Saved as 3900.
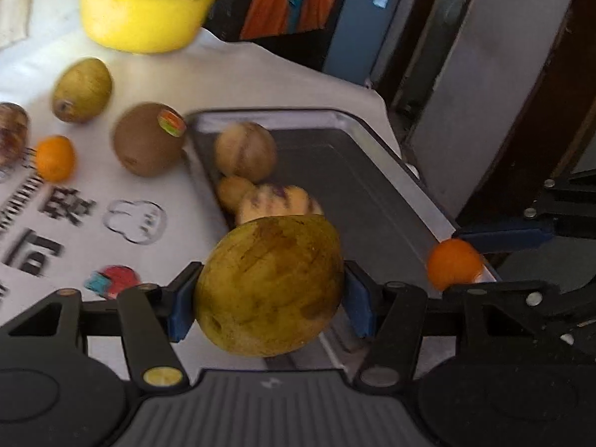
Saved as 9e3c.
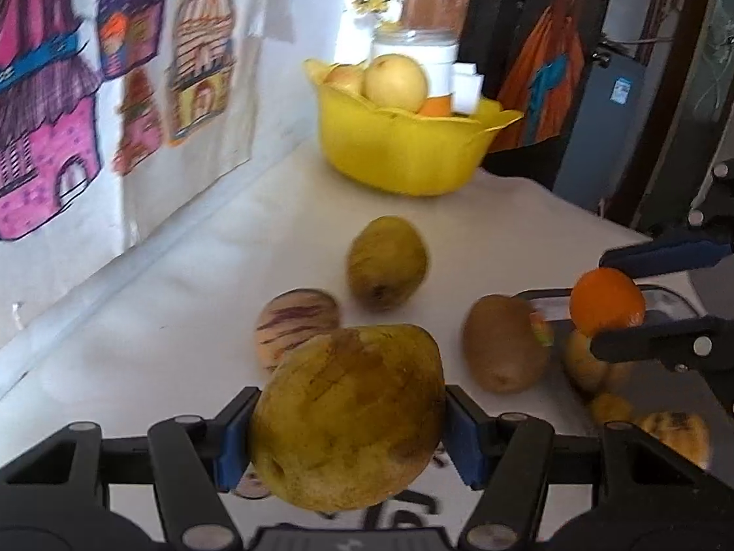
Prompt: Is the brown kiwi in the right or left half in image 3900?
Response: left

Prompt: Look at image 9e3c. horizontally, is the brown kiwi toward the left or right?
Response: right

